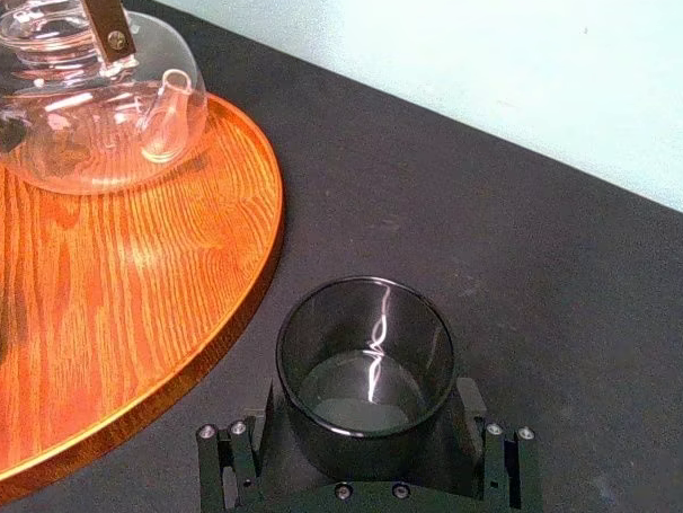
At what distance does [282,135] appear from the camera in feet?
1.154

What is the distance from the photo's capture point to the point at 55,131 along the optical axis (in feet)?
0.847

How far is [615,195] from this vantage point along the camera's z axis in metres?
0.302

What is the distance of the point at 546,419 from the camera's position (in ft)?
0.654

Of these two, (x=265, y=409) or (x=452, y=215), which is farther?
(x=452, y=215)

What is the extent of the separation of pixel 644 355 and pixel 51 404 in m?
0.287

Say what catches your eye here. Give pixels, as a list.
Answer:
- dark glass [364,370]

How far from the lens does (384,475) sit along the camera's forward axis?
0.169 m

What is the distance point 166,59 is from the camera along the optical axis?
275 mm

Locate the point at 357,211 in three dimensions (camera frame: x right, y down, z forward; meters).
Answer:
(0.011, -0.030, 0.292)

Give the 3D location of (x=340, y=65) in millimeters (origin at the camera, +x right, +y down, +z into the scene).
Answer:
(0, -181, 421)

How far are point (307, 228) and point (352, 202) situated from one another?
3.8 cm

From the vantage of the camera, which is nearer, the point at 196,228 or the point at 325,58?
the point at 196,228

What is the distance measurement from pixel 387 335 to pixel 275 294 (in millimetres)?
72

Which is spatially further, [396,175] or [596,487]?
[396,175]

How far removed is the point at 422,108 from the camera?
0.378 m

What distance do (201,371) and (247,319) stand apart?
0.115 ft

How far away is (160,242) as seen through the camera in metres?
0.270
